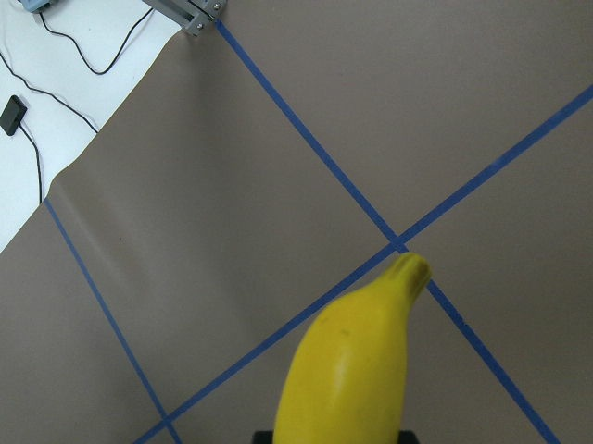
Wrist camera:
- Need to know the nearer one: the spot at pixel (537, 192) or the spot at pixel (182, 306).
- The spot at pixel (537, 192).
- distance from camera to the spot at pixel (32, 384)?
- ~70.4 centimetres.
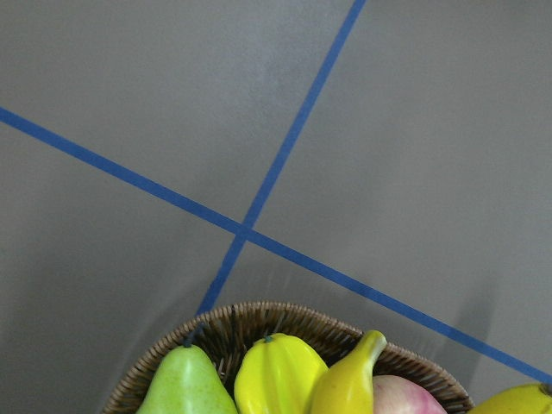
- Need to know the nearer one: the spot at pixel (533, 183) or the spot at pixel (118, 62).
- The spot at pixel (118, 62).
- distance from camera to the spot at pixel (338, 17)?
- ~38.4 centimetres.
